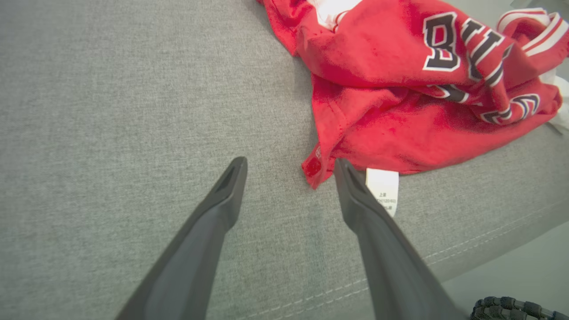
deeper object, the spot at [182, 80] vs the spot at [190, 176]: The spot at [182, 80]
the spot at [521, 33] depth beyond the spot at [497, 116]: 3 centimetres
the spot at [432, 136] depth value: 16 centimetres
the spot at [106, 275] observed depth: 10 centimetres
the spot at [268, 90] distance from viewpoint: 16 centimetres
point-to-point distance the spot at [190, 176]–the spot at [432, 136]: 18 centimetres
